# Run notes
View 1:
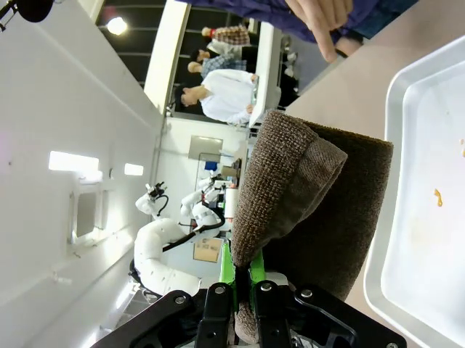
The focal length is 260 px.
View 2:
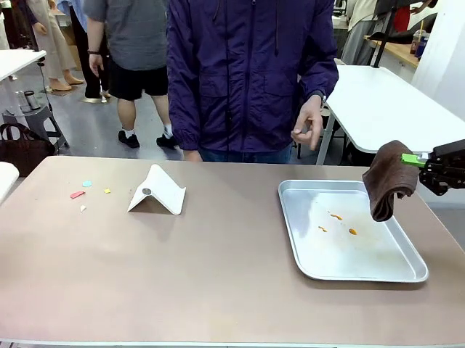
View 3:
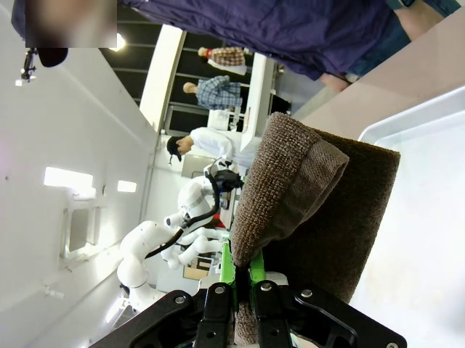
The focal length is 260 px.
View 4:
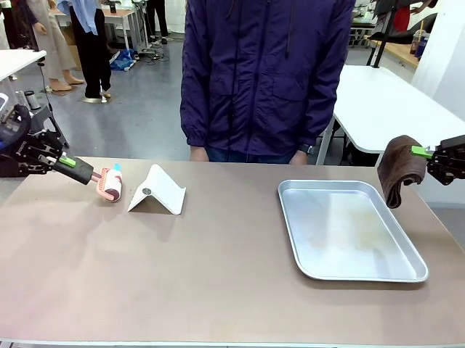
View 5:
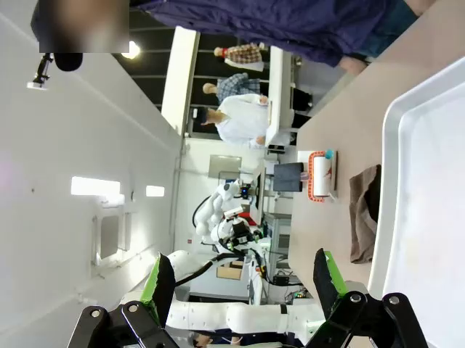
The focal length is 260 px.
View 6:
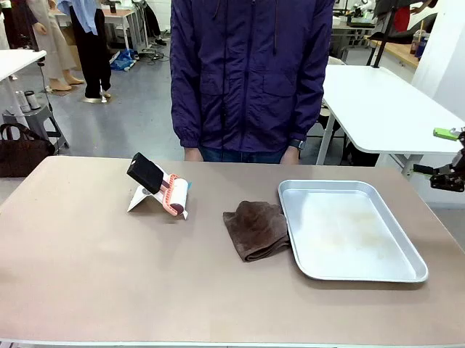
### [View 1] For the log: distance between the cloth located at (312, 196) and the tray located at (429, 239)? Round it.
roughly 27 cm

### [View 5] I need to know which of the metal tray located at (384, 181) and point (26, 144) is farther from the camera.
Looks like point (26, 144).

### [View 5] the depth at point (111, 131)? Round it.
Depth: 281 cm.

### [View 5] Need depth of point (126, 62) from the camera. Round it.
556 cm or so.

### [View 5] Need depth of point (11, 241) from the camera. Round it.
Roughly 133 cm.

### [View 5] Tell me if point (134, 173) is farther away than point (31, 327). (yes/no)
Yes

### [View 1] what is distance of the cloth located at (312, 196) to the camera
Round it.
The camera is 11 cm from the cloth located at (312, 196).

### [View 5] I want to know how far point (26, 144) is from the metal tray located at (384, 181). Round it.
~207 cm

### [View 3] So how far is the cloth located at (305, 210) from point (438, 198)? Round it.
Around 25 cm, point to point.

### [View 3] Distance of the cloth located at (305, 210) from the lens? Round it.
Somewhere near 12 cm.

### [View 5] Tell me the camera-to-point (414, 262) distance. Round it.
The camera is 31 cm from point (414, 262).

